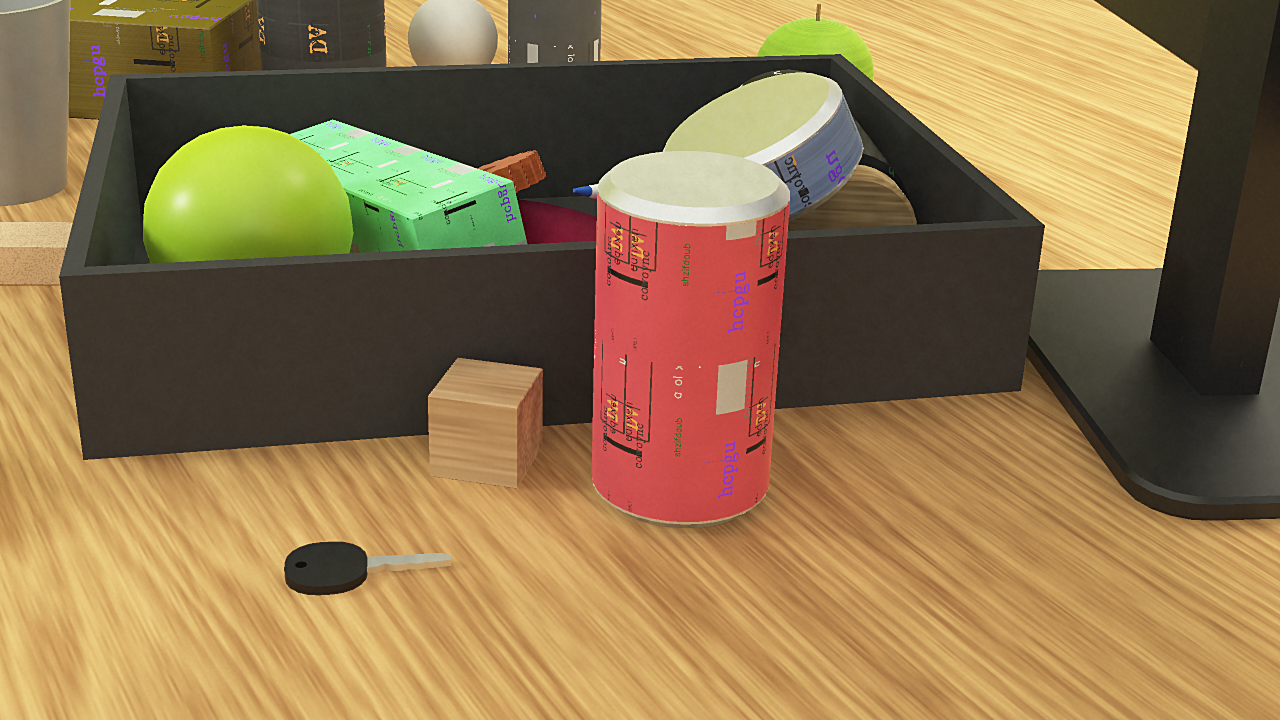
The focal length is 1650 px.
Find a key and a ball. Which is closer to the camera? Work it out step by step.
Key: at (346, 566), depth ≈ 55.7 cm
Ball: at (452, 33), depth ≈ 104.7 cm
Compare the depths: 55.7 < 104.7
Closer to the camera: key
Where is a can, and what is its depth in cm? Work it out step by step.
Location: (687, 335)
Endpoints: (686, 527), (694, 151)
Size in the image = sqrt((694 - 686)^2 + (527 - 151)^2) = 376 px
Real size ≈ 13.3 cm
Distance = focal length * real size / size in the image = 1650 * 13.3 / 376 = 58.4 cm
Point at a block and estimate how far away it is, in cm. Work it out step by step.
Location: (485, 422)
Endpoints: (477, 482), (492, 362)
Size in the image = sqrt((492 - 477)^2 + (482 - 362)^2) = 121 px
Real size ≈ 4.6 cm
Distance = focal length * real size / size in the image = 1650 * 4.6 / 121 = 62.7 cm
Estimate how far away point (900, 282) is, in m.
0.665
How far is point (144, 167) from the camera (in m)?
0.835
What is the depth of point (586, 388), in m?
0.656
